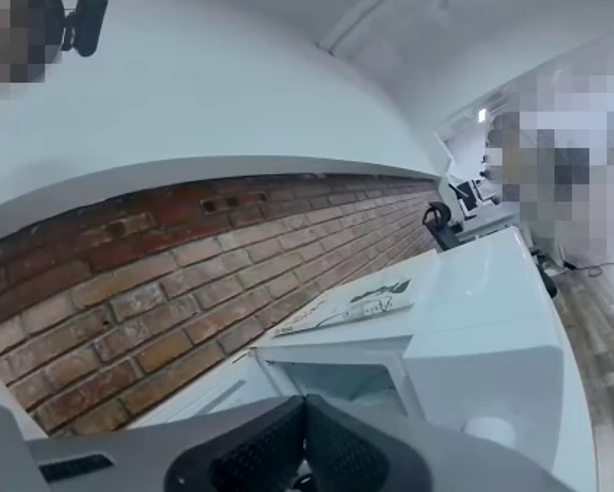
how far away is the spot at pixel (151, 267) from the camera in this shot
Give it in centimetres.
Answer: ~44.0 cm
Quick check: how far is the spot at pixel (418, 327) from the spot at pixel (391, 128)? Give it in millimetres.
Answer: ~2084 mm
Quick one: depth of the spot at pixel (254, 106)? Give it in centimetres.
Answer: ~68.2 cm
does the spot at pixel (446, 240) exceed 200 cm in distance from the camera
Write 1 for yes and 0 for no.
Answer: 0
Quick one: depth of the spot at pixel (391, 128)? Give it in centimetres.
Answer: ~180.5 cm
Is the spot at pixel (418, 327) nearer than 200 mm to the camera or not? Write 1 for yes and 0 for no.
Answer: 1
